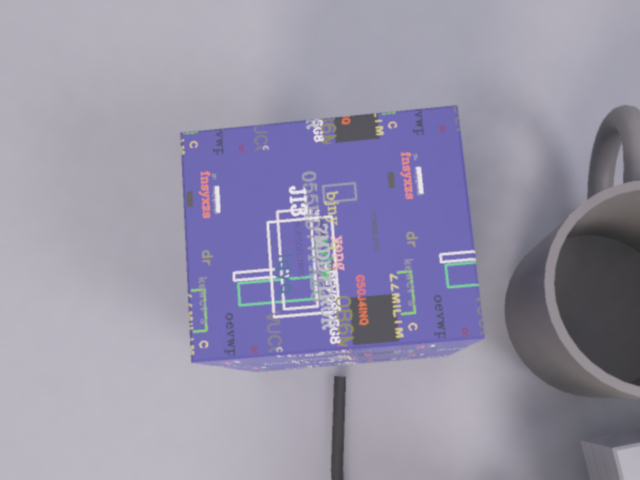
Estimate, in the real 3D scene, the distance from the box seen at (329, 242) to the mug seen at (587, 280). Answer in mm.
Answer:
152 mm.
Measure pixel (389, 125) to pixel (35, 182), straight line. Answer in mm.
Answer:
197 mm.
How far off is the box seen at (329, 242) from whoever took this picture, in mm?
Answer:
221 mm.
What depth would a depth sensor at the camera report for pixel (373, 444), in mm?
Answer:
326 mm.
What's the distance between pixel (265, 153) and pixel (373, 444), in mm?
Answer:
151 mm.
